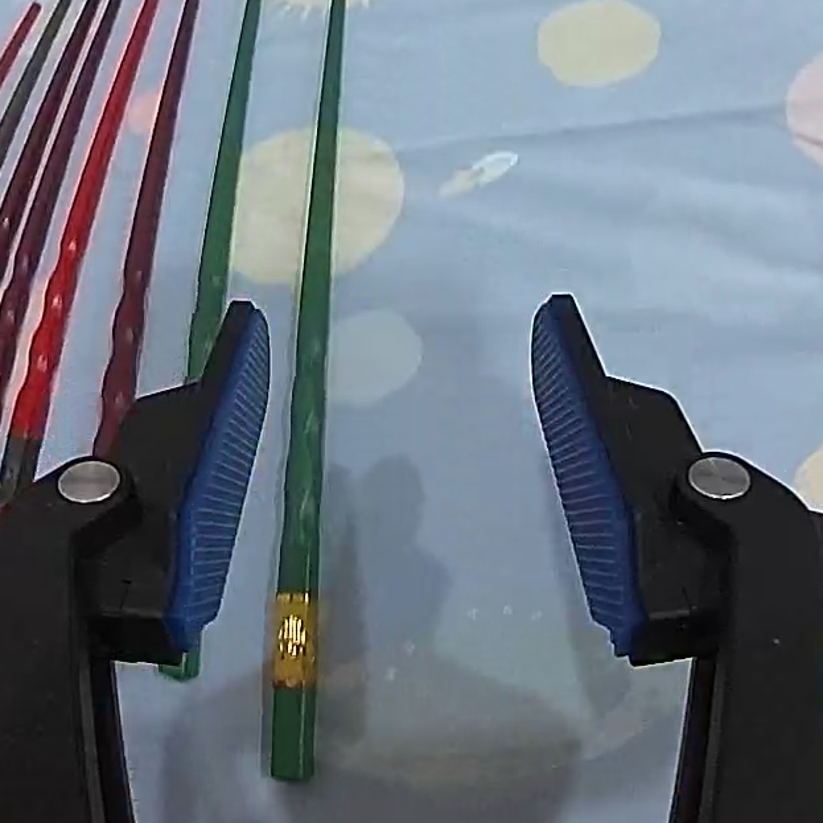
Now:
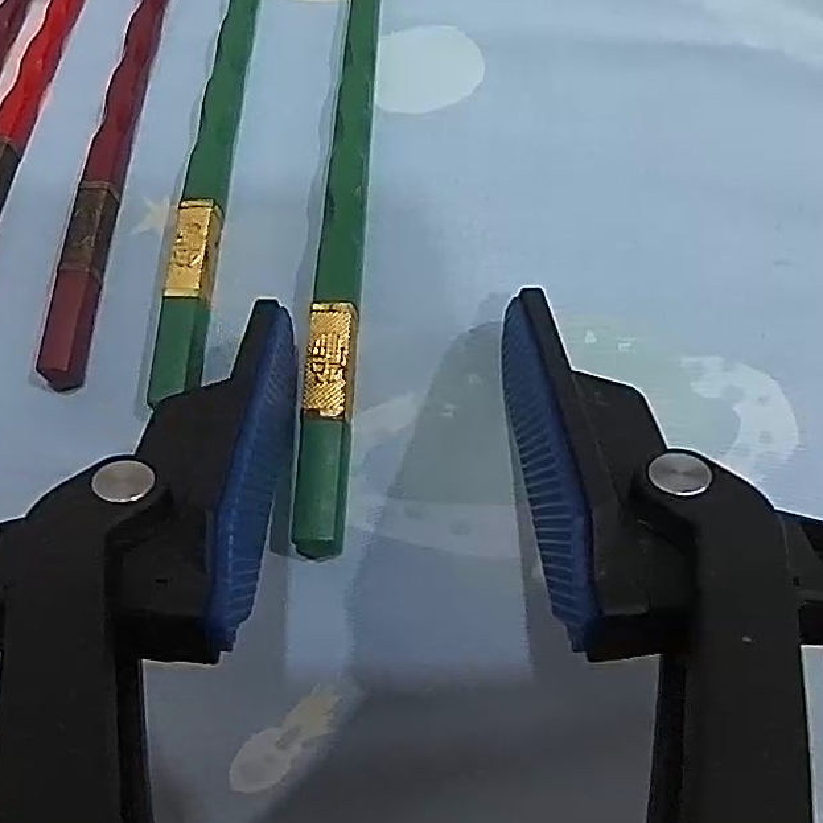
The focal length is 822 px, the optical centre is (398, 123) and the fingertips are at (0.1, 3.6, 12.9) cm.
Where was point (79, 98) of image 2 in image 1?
[81, 392]
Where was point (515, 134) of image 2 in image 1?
[450, 419]
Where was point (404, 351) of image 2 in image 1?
[356, 627]
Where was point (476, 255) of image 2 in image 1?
[419, 538]
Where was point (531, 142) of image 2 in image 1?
[462, 429]
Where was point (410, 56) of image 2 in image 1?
[356, 344]
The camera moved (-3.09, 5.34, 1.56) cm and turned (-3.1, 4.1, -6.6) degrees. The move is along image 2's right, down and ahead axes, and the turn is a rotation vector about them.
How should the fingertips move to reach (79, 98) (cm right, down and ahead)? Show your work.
Match in image 1: (81, 392)
Lens distortion: too large to triangulate
Estimated depth ≈ 17.5 cm
Right of the camera ≈ -7.2 cm
Down from the camera ≈ -0.6 cm
Offset = (right, down, depth) − fingertips = (-7.2, -0.6, 17.5) − (0.1, 3.6, 12.9) = (-7.3, -4.2, 4.6) cm
If I closed now, would that point be between the fingertips? no
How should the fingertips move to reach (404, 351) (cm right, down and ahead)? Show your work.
Match in image 1: (356, 627)
Lens distortion: too large to triangulate
Estimated depth ≈ 13.0 cm
Right of the camera = (x − centre x) × depth / focal length = (404 − 398) × 13.0 / 822 = 0.1 cm
Down from the camera = (y − centre y) × depth / focal length = (351 − 123) × 13.0 / 822 = 3.6 cm
Offset = (right, down, depth) − fingertips = (0.1, 3.6, 13.0) − (0.1, 3.6, 12.9) = (0.0, 0.0, 0.1) cm
If I closed now, would that point be between the fingertips? yes
